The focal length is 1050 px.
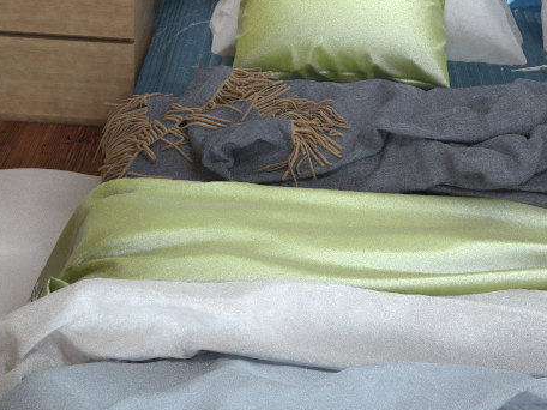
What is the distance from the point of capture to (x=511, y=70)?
7.77 feet

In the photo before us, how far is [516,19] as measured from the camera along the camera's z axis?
2586 millimetres

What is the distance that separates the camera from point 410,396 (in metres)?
1.51

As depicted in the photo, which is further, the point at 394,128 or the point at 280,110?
the point at 280,110

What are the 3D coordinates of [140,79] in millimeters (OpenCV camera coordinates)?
(-307, -285, 2435)

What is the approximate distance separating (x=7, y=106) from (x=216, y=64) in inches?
23.6

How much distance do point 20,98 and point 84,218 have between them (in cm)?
87

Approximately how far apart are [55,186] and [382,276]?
102 cm

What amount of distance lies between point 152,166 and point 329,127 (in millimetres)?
337

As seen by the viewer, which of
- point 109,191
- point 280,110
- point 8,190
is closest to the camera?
point 109,191

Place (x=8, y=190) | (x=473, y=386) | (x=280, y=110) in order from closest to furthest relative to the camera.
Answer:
(x=473, y=386)
(x=280, y=110)
(x=8, y=190)

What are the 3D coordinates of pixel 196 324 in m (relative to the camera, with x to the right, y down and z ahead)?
(-0.11, 0.16, 1.57)

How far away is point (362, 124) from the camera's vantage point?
199 centimetres

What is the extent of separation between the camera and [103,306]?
5.14ft

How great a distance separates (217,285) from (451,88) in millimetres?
908

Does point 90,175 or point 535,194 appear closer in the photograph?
point 535,194

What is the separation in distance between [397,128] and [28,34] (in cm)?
107

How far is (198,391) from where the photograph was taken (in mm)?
1449

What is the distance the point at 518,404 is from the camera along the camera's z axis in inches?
59.5

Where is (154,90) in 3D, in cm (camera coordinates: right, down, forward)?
(-26, -25, 232)

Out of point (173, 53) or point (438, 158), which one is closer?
point (438, 158)

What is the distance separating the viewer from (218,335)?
1561 millimetres

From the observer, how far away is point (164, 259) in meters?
1.64
